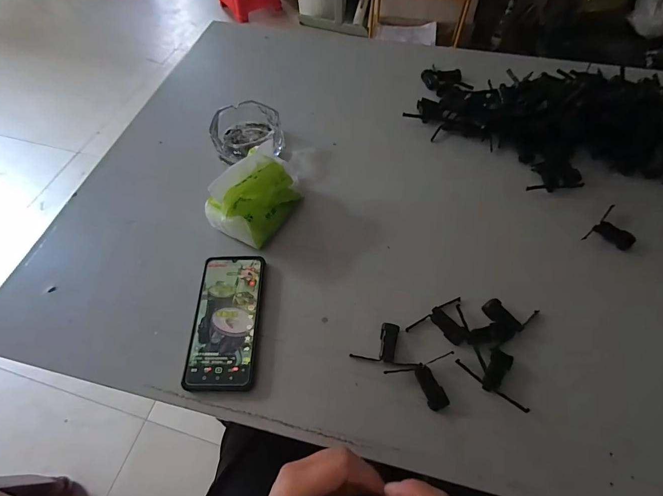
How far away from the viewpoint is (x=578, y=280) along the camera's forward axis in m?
0.474

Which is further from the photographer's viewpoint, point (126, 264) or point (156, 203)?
point (156, 203)

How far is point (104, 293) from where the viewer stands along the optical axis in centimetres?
47.9

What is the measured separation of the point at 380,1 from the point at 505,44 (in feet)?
2.132

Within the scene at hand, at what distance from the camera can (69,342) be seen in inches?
17.31

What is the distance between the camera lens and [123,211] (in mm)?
515

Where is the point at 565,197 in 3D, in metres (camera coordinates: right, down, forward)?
(0.346, -0.074, 0.517)

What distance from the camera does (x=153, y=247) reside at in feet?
1.784

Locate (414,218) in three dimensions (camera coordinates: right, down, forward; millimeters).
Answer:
(119, -42, 494)

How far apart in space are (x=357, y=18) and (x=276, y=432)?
2.055 m

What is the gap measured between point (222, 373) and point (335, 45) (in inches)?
30.02

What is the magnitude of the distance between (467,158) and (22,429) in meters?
1.337

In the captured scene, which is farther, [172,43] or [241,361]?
[172,43]

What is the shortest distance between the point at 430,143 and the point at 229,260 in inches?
15.28

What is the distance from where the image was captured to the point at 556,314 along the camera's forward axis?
0.438m

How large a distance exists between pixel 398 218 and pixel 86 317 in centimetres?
45.5

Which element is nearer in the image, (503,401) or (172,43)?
(503,401)

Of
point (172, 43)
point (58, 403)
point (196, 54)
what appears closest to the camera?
point (196, 54)

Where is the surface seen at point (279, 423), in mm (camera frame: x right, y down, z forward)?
(-57, 192, 362)

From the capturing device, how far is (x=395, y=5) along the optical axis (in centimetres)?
174.0

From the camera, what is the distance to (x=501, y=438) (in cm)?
35.2

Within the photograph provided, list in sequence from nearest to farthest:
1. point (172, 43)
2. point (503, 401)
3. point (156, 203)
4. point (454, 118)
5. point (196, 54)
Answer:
point (503, 401), point (156, 203), point (454, 118), point (196, 54), point (172, 43)

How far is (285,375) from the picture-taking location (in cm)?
39.0
